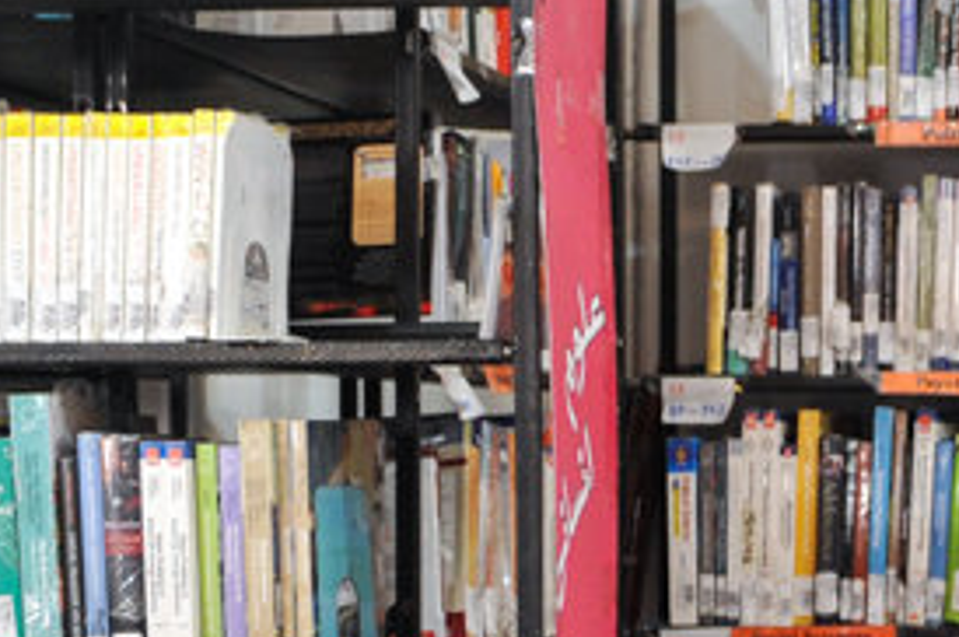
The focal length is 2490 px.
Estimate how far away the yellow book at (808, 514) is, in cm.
415.6
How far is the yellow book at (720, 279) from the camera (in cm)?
416.4
